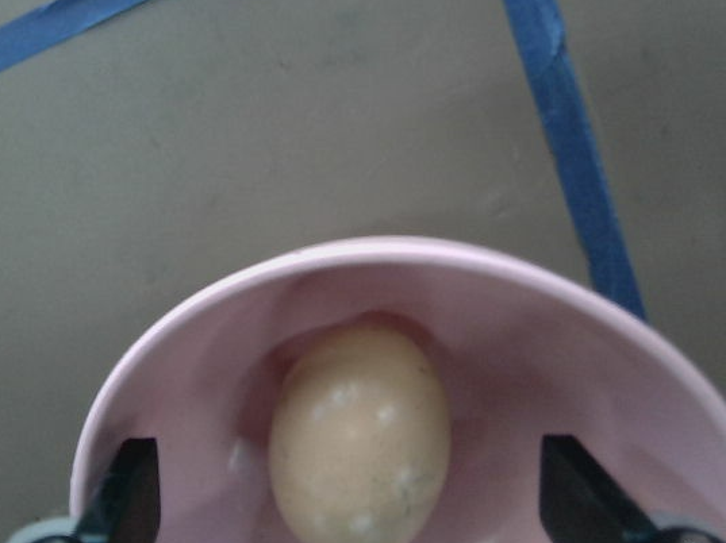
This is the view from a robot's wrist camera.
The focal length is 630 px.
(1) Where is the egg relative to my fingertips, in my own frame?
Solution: Estimate: 0.2 cm to the right, 1.8 cm up and 2.1 cm back.
